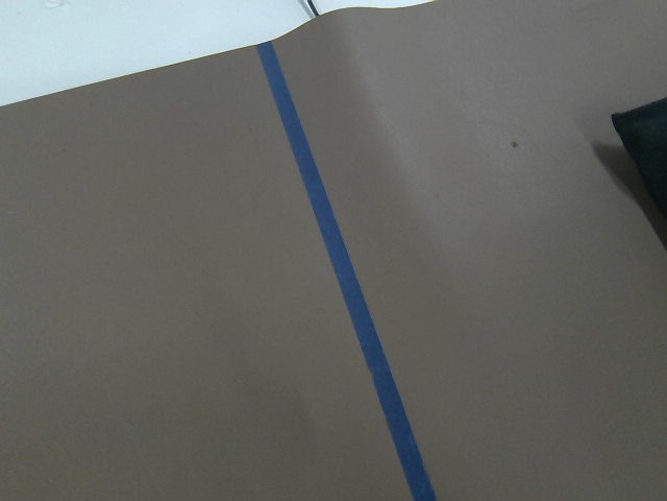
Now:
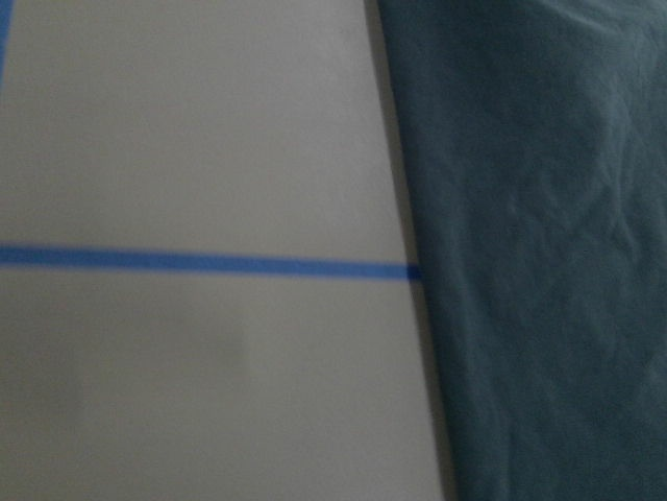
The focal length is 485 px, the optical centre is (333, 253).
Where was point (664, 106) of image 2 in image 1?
out of view
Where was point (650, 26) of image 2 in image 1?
out of view
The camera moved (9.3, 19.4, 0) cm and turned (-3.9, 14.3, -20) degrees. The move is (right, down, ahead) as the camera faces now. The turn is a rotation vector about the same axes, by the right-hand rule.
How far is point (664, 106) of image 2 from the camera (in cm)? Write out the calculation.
In image 1: out of view, so can't triangulate
Depth by eye: about 38.5 cm
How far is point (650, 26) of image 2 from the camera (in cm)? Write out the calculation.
In image 1: out of view, so can't triangulate
Depth by eye: about 40.3 cm
